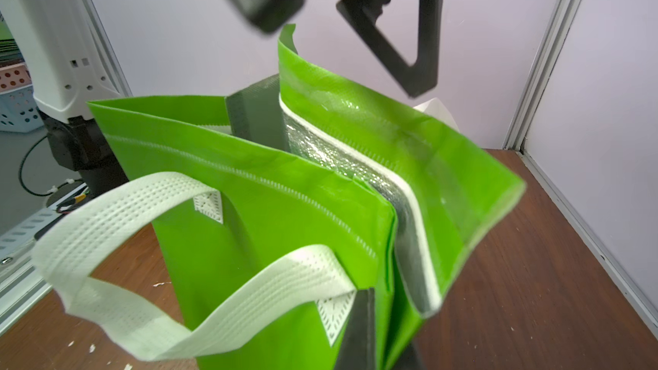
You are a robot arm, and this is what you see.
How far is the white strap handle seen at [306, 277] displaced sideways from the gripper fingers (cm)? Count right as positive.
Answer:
-2.3
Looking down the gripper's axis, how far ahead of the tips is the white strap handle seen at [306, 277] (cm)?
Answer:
0.9
